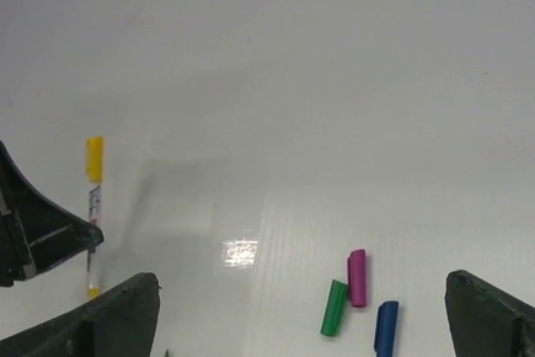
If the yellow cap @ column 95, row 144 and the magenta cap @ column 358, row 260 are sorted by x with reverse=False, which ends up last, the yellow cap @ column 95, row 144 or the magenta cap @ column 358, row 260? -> the magenta cap
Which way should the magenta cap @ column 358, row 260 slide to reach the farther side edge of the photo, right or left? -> left
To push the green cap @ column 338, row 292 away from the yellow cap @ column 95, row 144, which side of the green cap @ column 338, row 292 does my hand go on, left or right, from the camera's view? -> left
